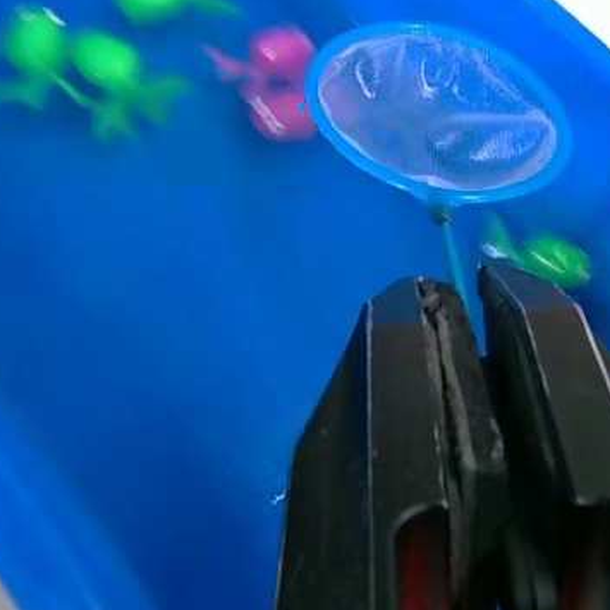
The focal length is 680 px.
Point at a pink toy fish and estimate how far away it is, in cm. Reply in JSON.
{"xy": [280, 52], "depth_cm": 22.4}
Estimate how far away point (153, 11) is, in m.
0.222
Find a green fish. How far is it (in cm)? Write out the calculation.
Pixel: (549, 258)
Opposite edges: (490, 231), (588, 276)
Apparent span = √((588 − 490)² + (276 − 231)²) = 108 px
True span ≈ 3.5 cm
Depth = focal length × true span / apparent span = 680 × 3.5 / 108 = 22.0 cm
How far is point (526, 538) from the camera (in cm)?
6.1
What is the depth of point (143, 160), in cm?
20.1
